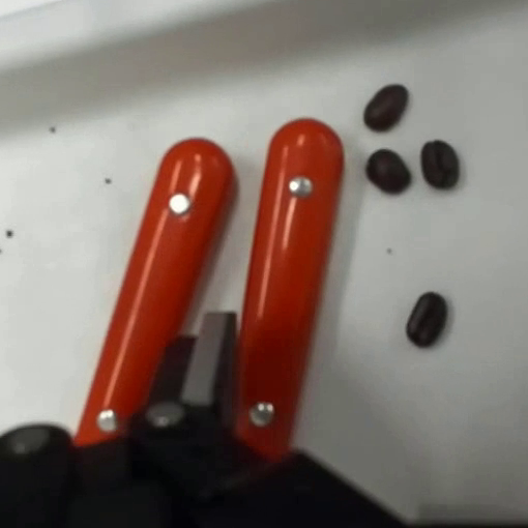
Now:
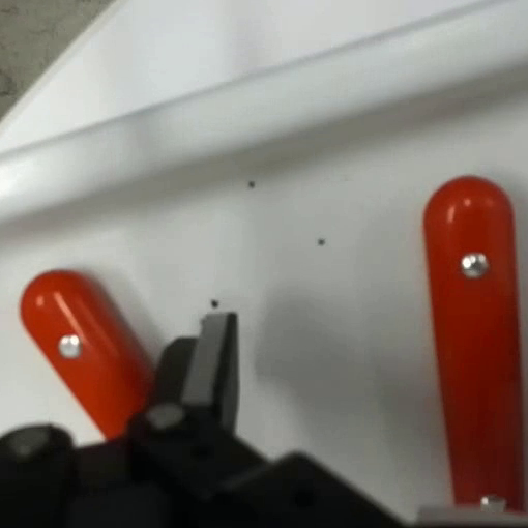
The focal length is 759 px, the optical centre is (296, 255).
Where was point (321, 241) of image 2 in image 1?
[107, 181]
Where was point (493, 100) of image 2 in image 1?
[251, 61]
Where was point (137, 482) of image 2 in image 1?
on the gripper
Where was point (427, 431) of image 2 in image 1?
hidden
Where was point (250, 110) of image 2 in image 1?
[30, 35]
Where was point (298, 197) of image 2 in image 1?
[90, 141]
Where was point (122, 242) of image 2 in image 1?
out of view
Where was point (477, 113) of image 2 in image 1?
[240, 73]
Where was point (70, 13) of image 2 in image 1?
hidden
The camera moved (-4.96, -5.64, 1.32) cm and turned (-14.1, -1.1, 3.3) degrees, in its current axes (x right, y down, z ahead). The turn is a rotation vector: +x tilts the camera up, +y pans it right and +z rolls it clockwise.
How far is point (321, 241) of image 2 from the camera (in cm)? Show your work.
In image 1: (107, 181)
Lens distortion: small
With the camera's turn undone = (107, 181) rotated by (14.1, 1.1, -3.3) degrees = (103, -4)
Parallax in y = -4 - 241 = -245 px
Pixels from centre = -4 - 255 = -259 px
Depth = (focal length · move down - pixels from centre · move ahead) / parallax = (759 · (-5.64) - (-259) · 1.32) / (-245) = (-4280.76 - (-341.88)) / (-245) = -3938.88 / (-245) = 16.1 cm
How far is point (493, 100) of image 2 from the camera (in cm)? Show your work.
In image 1: (251, 61)
Lens distortion: small
With the camera's turn undone = (251, 61) rotated by (14.1, 1.1, -3.3) degrees = (244, -153)
Parallax in y = -153 - 100 = -253 px
Pixels from centre = -153 - 255 = -408 px
Depth = (focal length · move down - pixels from centre · move ahead) / parallax = (759 · (-5.64) - (-408) · 1.32) / (-253) = (-4280.76 - (-538.56)) / (-253) = -3742.2 / (-253) = 14.8 cm
